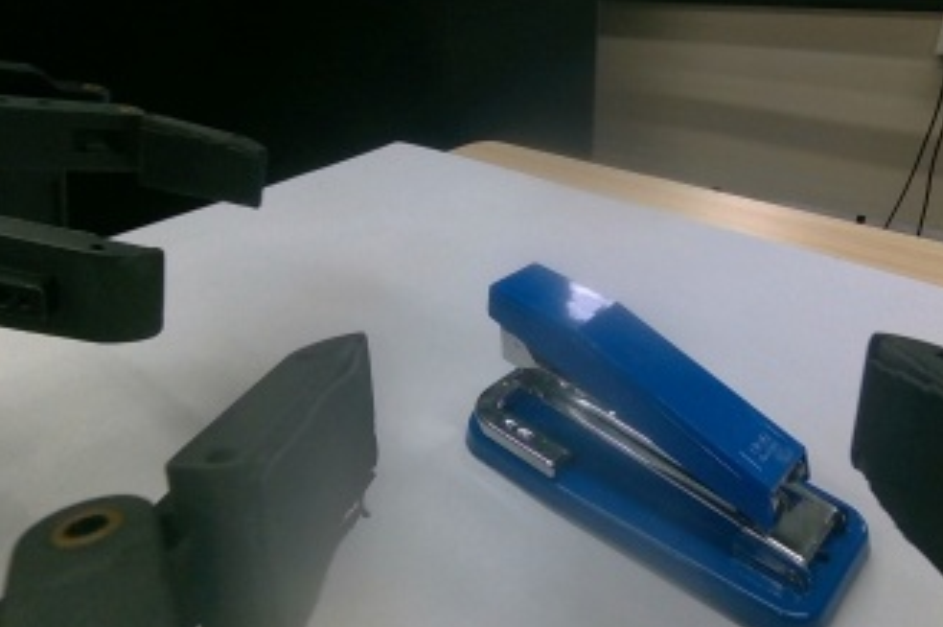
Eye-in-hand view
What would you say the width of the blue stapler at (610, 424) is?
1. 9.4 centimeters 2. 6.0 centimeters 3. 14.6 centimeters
2
